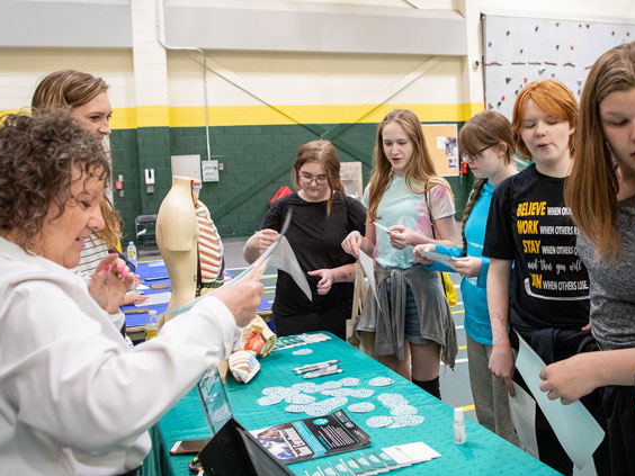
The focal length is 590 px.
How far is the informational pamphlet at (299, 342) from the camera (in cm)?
254.9
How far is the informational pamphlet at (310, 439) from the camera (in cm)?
154.1
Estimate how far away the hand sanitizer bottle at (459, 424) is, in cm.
150.6
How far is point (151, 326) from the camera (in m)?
2.42
